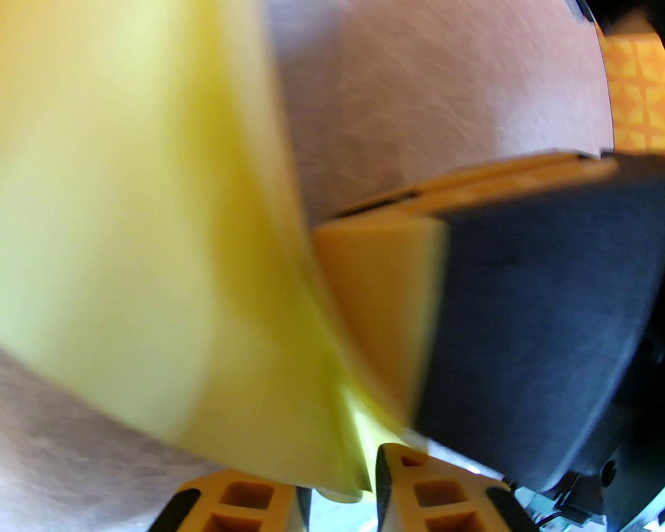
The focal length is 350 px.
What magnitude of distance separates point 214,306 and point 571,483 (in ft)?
1.399

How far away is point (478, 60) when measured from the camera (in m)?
0.106

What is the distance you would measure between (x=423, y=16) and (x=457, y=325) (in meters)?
0.101

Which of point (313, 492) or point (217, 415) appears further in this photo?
point (313, 492)

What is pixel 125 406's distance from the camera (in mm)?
64

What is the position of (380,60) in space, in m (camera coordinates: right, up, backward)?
(0.013, 0.060, -0.082)

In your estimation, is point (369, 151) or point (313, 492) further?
point (313, 492)

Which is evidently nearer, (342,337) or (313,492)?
(342,337)

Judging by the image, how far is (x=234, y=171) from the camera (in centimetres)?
6.7

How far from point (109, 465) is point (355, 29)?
13.0 centimetres

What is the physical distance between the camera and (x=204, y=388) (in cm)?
7.2

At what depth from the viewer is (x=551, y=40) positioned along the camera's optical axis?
0.488 ft

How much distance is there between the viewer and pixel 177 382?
0.228 feet

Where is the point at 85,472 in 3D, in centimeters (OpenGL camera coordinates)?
(-6.3, -4.9, -5.9)

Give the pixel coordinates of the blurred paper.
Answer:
[129,235]

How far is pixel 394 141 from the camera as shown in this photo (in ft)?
0.301

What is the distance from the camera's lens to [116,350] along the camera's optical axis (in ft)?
0.201
